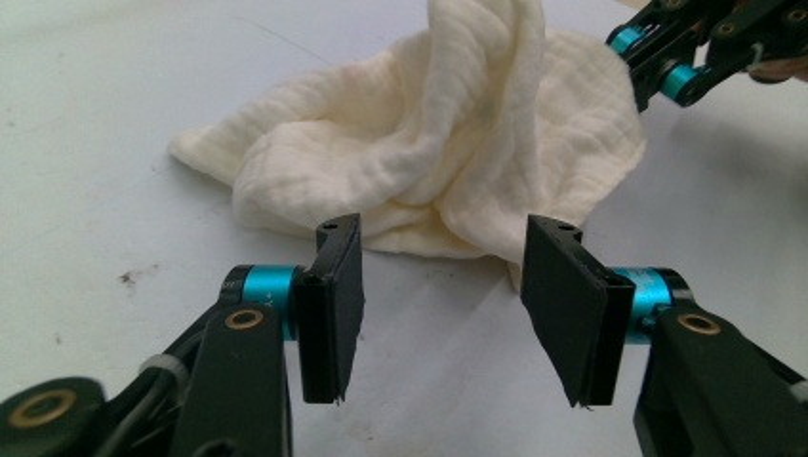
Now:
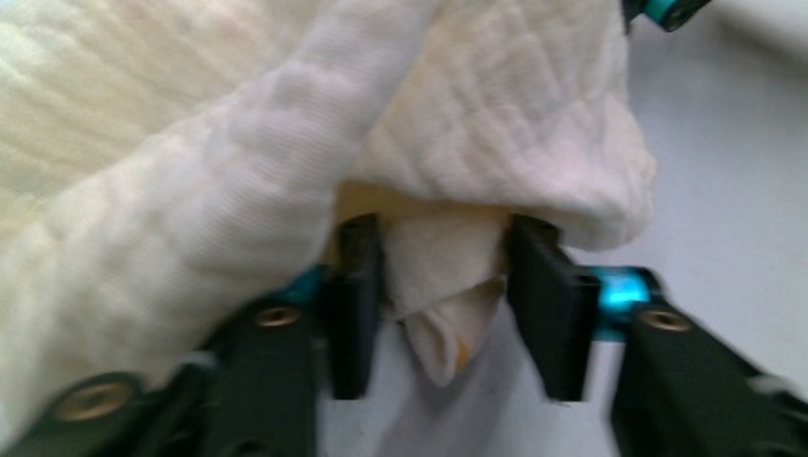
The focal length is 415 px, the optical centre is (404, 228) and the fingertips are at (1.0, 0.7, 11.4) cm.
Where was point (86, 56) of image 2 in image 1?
[321, 101]
